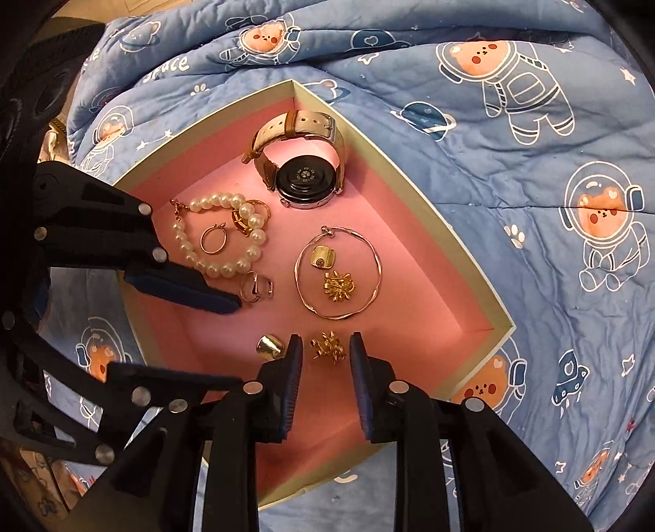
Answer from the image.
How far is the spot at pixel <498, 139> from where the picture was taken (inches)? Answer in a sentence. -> The spot at pixel <498, 139> has a depth from the camera of 5.3 inches.
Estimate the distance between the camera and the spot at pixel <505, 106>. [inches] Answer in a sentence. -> Looking through the camera, the spot at pixel <505, 106> is about 4.4 inches away.
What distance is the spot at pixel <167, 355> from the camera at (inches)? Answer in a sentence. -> From the viewpoint of this photo, the spot at pixel <167, 355> is 4.0 inches away.
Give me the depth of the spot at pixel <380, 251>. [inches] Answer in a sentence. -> The depth at the spot at pixel <380, 251> is 5.9 inches.
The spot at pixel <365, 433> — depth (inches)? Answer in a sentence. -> Looking through the camera, the spot at pixel <365, 433> is about 2.6 inches away.
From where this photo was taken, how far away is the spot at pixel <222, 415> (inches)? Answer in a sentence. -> From the look of it, the spot at pixel <222, 415> is 2.4 inches from the camera.
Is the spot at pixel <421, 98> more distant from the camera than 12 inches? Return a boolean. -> false
